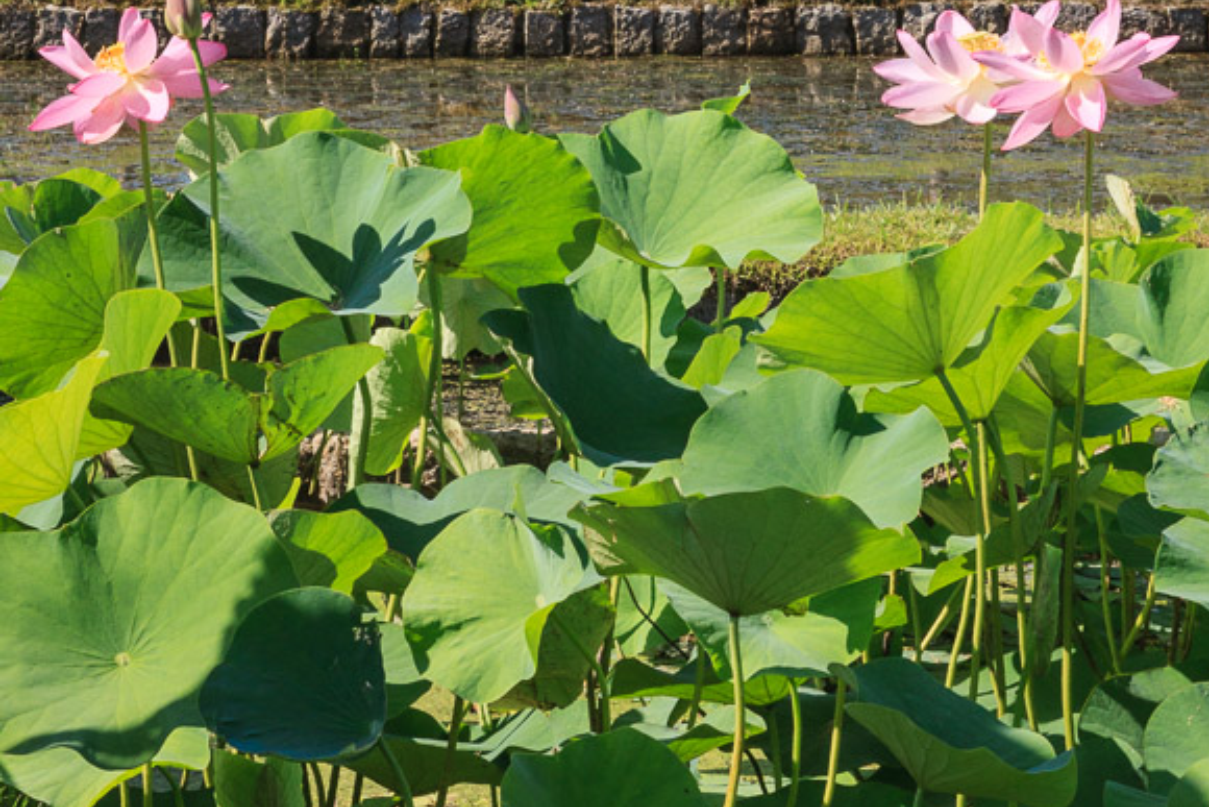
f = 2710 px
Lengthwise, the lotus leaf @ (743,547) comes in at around 0.41 metres.
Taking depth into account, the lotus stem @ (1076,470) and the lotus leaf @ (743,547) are 0.54 metres apart.
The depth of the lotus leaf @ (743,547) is 3.29 metres.
